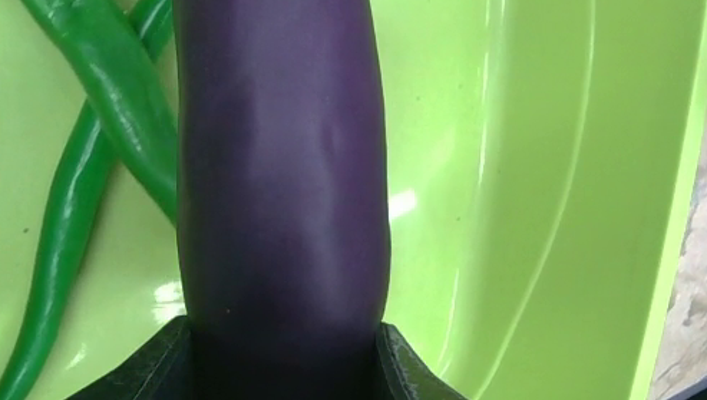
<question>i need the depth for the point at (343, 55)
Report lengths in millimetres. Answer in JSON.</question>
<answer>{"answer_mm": 120}</answer>
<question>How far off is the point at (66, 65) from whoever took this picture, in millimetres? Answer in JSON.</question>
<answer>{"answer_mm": 193}</answer>
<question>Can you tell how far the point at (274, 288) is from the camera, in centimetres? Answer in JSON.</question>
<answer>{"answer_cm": 12.0}</answer>
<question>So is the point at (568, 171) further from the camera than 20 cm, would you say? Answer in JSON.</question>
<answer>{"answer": true}</answer>
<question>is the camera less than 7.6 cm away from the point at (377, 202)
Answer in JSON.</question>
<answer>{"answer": false}</answer>
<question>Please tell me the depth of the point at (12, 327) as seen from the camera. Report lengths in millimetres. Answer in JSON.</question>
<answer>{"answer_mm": 198}</answer>
